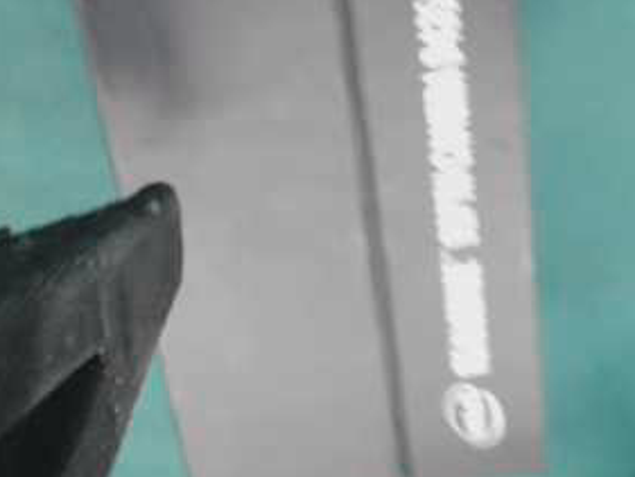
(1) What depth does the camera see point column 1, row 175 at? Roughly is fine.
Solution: Roughly 283 millimetres from the viewpoint.
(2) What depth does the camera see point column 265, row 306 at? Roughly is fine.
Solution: Roughly 197 millimetres from the viewpoint.
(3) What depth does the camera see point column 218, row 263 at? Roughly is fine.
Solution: Roughly 193 millimetres from the viewpoint.
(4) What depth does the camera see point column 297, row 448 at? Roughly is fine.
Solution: Roughly 212 millimetres from the viewpoint.
